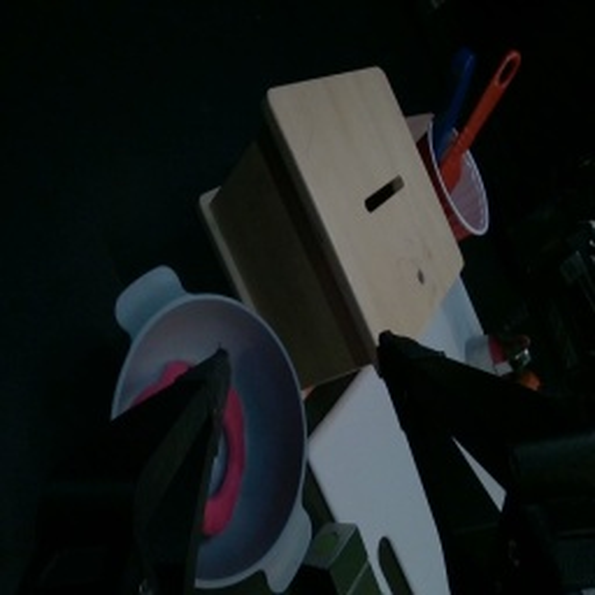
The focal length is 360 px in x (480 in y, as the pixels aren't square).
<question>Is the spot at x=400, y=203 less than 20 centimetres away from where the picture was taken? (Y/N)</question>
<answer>N</answer>
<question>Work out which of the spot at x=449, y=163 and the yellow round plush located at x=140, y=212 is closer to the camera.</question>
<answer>not visible</answer>
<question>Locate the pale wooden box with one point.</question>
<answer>x=352, y=221</answer>
